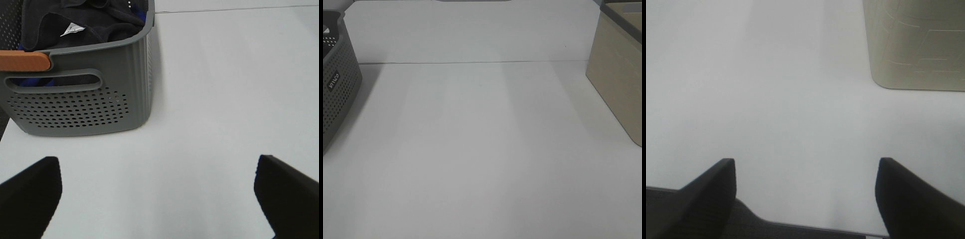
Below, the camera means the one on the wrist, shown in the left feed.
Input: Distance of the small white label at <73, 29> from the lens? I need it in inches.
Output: 16.3 inches
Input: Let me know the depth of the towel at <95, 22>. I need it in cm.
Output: 47.0 centimetres
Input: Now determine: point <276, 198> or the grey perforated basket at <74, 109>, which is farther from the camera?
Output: the grey perforated basket at <74, 109>
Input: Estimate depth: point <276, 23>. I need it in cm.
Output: 65.1 centimetres
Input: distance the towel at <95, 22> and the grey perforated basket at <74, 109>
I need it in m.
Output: 0.195 metres
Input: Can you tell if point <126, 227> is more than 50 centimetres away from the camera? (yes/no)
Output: no
